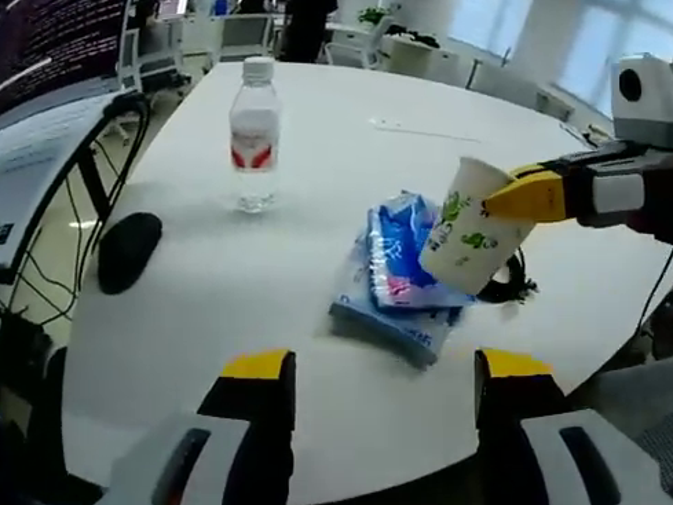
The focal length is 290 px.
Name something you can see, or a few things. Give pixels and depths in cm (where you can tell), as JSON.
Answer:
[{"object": "round white table", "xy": [350, 146], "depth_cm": 48.4}, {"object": "red label", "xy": [255, 132], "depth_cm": 26.0}, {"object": "black mouse", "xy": [130, 249]}, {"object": "monitor", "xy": [61, 8]}, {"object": "coiled black cable", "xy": [508, 284]}, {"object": "blue tissue pack", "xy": [398, 277], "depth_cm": 27.5}]

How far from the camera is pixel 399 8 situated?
4.267m

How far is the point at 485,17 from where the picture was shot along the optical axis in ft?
8.271

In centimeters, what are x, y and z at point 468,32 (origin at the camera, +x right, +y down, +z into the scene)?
(173.0, -308.1, 288.5)

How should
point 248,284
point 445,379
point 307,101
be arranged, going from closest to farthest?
point 445,379 → point 248,284 → point 307,101

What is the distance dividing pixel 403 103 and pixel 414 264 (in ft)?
2.027

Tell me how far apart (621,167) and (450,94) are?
104.7 centimetres

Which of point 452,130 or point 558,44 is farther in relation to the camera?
point 558,44

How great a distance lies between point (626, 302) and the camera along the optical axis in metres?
0.294

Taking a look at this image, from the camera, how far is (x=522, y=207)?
0.134 metres

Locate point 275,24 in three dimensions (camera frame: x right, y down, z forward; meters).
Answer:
(-0.660, -2.036, 2.018)

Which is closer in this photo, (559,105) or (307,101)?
(307,101)

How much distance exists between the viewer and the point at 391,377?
8.84 inches

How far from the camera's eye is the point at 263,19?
1751 mm

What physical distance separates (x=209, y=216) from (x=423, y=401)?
0.297 meters

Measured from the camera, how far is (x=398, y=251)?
0.967 ft

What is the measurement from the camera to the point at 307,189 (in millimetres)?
384

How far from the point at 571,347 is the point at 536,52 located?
339.4 cm
